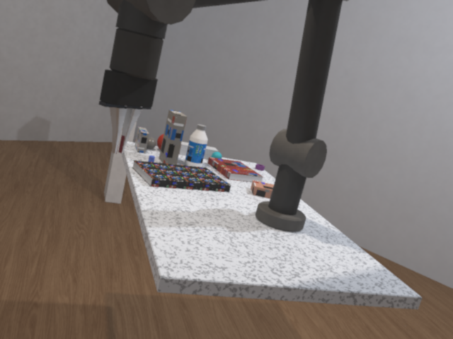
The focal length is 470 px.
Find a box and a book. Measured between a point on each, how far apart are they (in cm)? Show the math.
Box: pixel (261, 188), depth ≈ 140.7 cm
Book: pixel (180, 176), depth ≈ 132.7 cm
Difference across the image ≈ 24.1 cm
Depth difference = 140.7 - 132.7 = 8.0 cm
Straight-line distance = √(difference across the image² + depth difference²) = √(24.1² + 8.0²) = 25.4 cm
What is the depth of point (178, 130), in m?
1.482
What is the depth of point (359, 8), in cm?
385.2
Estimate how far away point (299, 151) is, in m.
1.116
